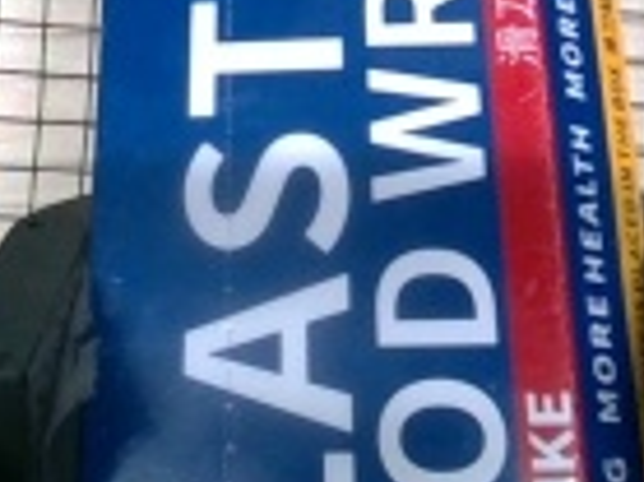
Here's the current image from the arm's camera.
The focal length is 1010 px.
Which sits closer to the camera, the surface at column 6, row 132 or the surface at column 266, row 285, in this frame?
Closer: the surface at column 266, row 285
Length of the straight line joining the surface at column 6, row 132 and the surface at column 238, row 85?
My estimate is 9.3 inches.
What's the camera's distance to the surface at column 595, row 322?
Maybe 3.3 inches.
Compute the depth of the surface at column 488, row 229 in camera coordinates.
3.4 inches.
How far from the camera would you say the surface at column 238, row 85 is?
3.5 inches from the camera.
